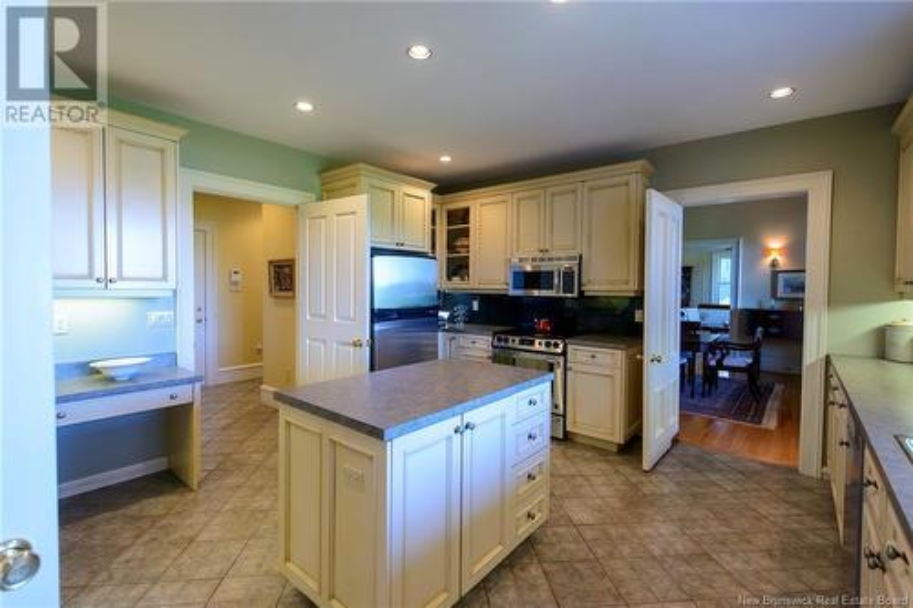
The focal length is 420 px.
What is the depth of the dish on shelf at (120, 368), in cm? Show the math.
Opposite edges: (88, 365), (152, 360)
Actual size ≈ 37.9 cm
Size in the image = √((152 - 88)² + (365 - 360)²) = 64 px
Depth = focal length · actual size / size in the image = 420 · 37.9 / 64 = 248.7 cm
